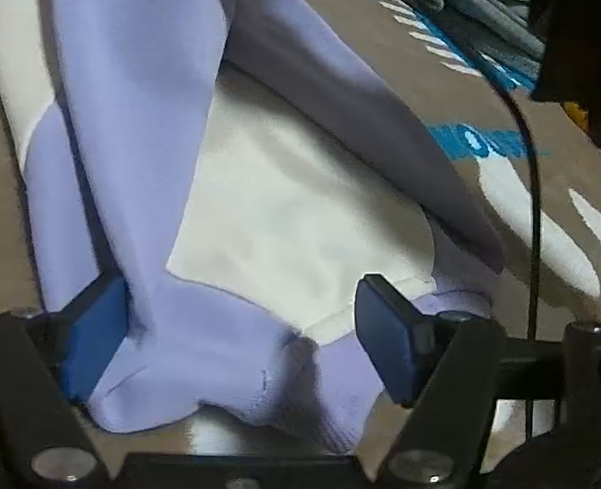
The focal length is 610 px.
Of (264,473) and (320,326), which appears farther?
(320,326)

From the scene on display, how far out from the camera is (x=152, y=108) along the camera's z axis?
0.19 meters

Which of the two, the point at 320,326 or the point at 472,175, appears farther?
the point at 472,175

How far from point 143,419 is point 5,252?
5.7cm

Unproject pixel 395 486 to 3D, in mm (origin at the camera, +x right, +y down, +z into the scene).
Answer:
(11, 27, 63)

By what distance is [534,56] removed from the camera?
63.2 cm

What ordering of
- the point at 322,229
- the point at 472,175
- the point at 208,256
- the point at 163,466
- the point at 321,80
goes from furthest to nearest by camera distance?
the point at 472,175, the point at 321,80, the point at 322,229, the point at 208,256, the point at 163,466

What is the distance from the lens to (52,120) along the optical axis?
0.17m

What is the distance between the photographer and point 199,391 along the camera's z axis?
15.0cm

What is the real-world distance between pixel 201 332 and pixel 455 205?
16.9 centimetres

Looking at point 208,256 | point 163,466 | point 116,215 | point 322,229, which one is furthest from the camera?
point 322,229

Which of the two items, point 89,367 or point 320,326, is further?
point 320,326

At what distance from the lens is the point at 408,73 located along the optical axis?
426 mm

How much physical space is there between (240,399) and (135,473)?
0.308ft

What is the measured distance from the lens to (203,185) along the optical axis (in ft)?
0.69

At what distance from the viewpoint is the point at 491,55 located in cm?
63.2

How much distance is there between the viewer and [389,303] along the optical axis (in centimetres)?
12.3

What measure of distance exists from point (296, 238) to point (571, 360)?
14.6 cm

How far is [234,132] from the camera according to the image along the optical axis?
24.1 centimetres

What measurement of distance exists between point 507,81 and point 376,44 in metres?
0.21

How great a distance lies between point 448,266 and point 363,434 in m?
0.11

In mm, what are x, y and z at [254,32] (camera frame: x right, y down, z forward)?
(-21, -99, 273)

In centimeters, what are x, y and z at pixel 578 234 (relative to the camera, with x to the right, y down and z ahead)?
(20.0, -0.1, 40.4)
